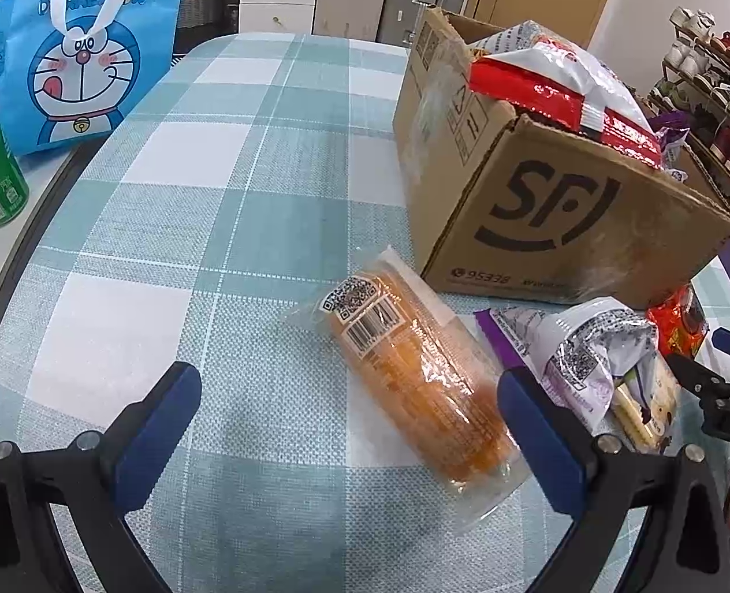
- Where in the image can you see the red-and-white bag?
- (561, 81)
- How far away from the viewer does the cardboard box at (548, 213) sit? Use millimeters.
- around 127 mm
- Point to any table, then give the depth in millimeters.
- (254, 144), 225 mm
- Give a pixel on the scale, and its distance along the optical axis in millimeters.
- not visible
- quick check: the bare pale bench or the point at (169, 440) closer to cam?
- bare pale bench not found
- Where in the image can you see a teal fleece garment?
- teal fleece garment not found
